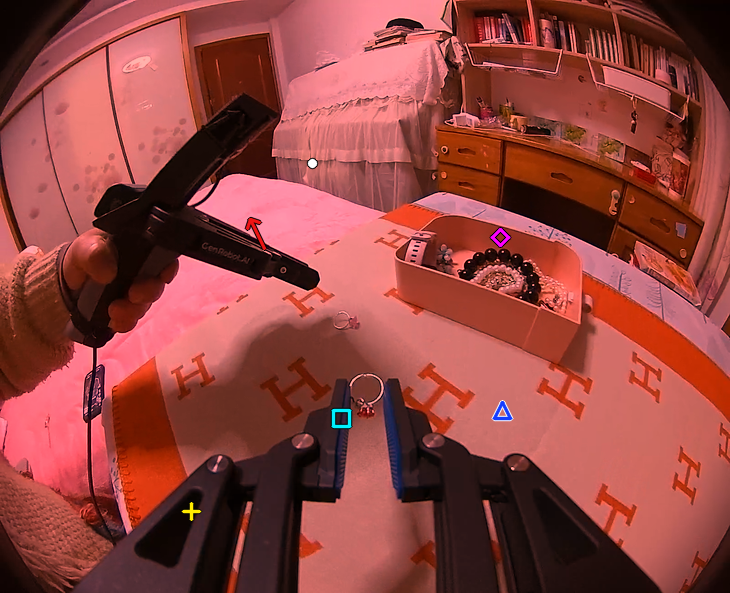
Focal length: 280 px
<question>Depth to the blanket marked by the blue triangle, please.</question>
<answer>About 0.177 meters.</answer>
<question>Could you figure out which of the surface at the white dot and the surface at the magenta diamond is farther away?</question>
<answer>The surface at the white dot.</answer>
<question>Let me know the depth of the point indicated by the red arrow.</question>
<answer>About 0.874 meters.</answer>
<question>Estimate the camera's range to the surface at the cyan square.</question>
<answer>About 0.093 meters.</answer>
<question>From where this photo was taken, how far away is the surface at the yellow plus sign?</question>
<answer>About 0.048 meters.</answer>
